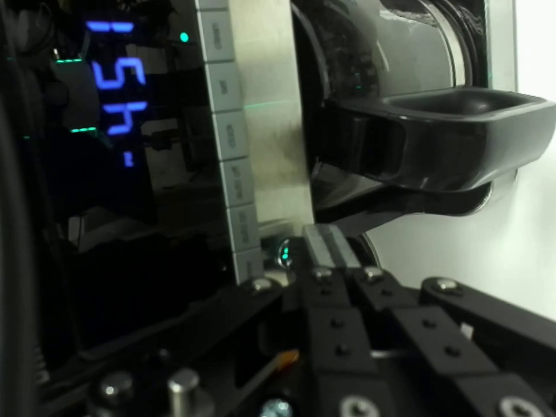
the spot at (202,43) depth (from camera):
145 mm
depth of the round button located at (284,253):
168 mm
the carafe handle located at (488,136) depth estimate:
182 mm
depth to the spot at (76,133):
120 mm
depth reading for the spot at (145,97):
134 mm
